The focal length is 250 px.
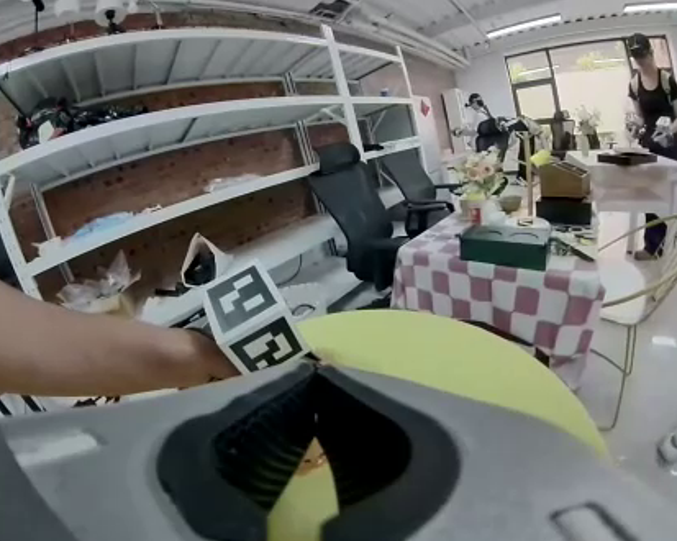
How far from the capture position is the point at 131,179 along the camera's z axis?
4.018 ft

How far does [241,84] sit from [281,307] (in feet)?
7.002

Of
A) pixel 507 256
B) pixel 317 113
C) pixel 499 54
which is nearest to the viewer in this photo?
pixel 507 256

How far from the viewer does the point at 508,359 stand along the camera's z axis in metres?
0.320

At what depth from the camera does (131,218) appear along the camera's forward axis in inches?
32.55

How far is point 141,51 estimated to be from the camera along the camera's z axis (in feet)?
2.354

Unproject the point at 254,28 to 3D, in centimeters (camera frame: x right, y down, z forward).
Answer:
(-68.7, -209.5, 149.1)

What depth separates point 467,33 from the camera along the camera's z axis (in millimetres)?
3138

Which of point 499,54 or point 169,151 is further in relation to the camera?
point 499,54

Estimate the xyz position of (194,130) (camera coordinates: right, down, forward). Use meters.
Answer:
(-0.833, -0.806, 1.158)

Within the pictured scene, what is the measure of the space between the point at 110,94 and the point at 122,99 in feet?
0.296

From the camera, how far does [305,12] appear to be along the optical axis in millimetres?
1626

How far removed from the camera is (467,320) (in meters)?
0.803

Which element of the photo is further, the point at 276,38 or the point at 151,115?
the point at 276,38

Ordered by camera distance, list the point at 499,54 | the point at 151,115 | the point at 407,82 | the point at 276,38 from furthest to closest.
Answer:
the point at 499,54, the point at 407,82, the point at 276,38, the point at 151,115

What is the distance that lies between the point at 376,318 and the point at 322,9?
2903 millimetres

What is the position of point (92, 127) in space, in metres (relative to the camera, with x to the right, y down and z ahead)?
(-0.985, -0.555, 0.615)

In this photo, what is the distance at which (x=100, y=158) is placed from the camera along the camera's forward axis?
955 mm

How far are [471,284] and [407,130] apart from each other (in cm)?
219.3

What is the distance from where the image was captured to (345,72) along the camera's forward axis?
1.982 m

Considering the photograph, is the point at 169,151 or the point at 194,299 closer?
the point at 194,299

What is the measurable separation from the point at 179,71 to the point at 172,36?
462 mm

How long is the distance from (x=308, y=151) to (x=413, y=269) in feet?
5.405
